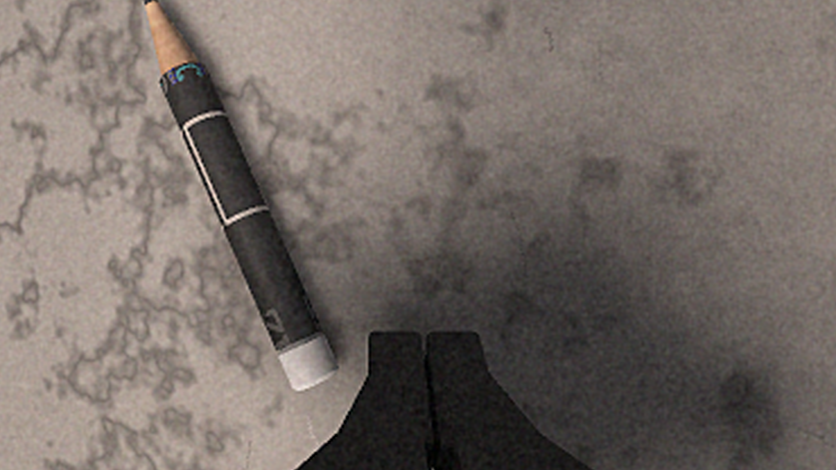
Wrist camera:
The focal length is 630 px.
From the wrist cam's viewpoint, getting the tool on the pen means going up.
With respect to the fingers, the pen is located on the left.
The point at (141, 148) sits 3.2 inches from the gripper's fingertips.
